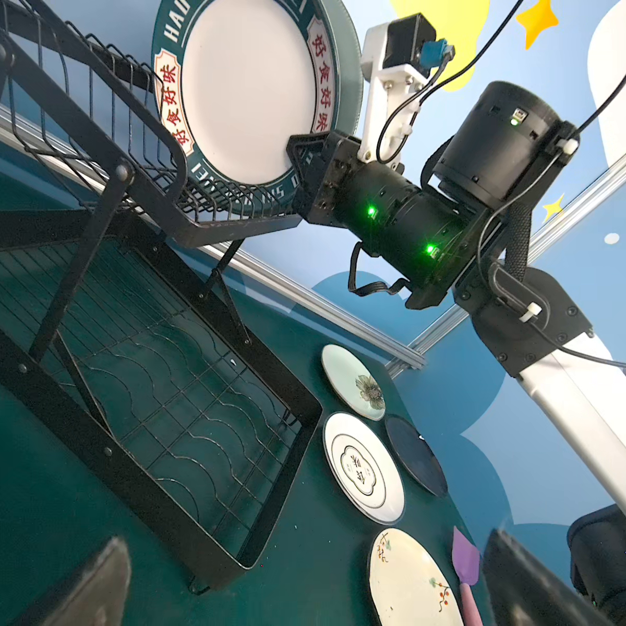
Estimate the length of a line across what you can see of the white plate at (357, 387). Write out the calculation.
Actual size ~ 19.3 cm
Edge pixels: (324, 348), (381, 416)
Apparent size = sqrt((381 - 324)**2 + (416 - 348)**2) = 89 px
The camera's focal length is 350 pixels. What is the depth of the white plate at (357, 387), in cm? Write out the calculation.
Depth = focal length * actual size / apparent size = 350 * 19.3 / 89 = 75.9 cm
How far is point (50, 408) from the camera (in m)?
0.289
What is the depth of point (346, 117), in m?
0.308
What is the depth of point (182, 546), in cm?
29.8
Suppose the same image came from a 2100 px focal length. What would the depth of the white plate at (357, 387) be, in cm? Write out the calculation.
Depth = focal length * actual size / apparent size = 2100 * 19.3 / 89 = 455.4 cm
